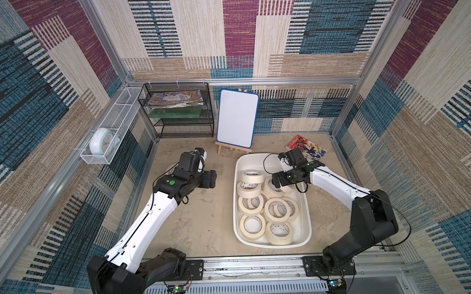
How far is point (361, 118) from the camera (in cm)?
100.2
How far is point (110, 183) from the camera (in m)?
0.829
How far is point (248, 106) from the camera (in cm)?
96.4
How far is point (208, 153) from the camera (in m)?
1.142
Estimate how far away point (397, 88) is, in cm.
77.2
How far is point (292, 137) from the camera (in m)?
1.220
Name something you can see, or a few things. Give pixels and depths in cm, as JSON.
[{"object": "white plastic storage box", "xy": [265, 215], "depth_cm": 83.8}, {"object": "white alarm clock", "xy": [102, 140], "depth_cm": 63.7}, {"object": "red manga book", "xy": [313, 152], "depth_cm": 112.1}, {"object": "colourful magazine on shelf", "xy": [170, 98], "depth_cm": 87.0}, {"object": "blue framed whiteboard", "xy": [239, 110], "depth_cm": 97.0}, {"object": "black wire shelf rack", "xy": [176, 110], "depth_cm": 102.1}]
